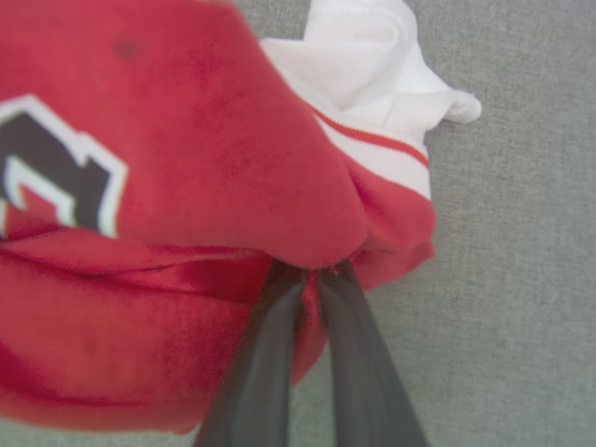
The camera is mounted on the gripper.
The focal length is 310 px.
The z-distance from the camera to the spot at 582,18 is 12.8 centimeters.
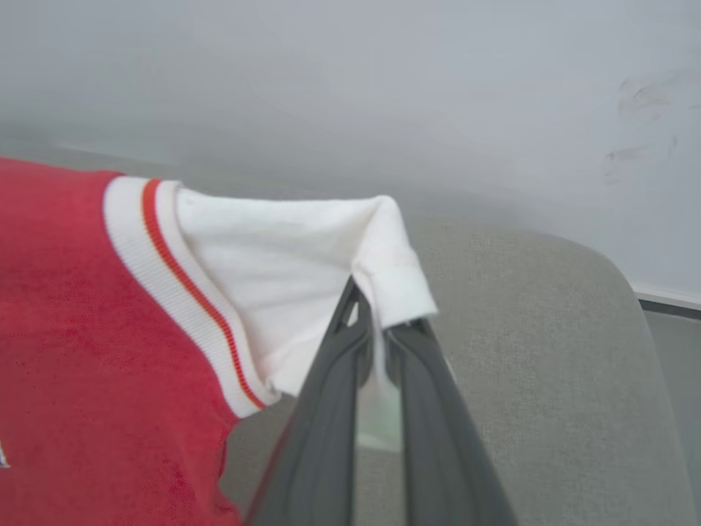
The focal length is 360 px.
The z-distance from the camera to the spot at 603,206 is 54.3 centimeters.
